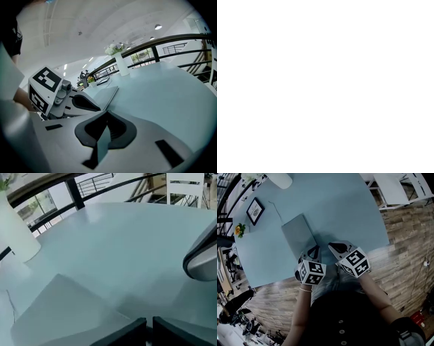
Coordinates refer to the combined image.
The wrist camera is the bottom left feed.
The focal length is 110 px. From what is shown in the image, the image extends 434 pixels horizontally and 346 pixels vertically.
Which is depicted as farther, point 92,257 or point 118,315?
point 92,257

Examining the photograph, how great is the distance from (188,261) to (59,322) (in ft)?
0.593

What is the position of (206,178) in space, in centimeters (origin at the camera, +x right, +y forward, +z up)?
(101.1, 78.4, 96.4)

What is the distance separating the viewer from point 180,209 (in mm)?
306

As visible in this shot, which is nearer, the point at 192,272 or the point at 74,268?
the point at 192,272

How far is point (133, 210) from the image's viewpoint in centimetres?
39.4

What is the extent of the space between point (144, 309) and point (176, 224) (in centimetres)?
23.2

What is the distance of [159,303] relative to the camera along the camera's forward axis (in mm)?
127

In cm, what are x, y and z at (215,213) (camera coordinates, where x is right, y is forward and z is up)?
(31.4, 22.8, 15.4)

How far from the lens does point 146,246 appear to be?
21.7 centimetres

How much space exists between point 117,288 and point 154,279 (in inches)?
2.25

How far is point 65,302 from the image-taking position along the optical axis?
0.175m

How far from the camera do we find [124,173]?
2418 mm

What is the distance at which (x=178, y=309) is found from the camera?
0.359 feet

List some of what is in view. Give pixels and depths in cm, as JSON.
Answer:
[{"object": "notebook", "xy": [57, 309], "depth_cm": 17.1}]

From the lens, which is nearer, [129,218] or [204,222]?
[204,222]

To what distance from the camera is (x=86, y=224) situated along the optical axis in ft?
1.437

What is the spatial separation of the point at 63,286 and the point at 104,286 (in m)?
0.077
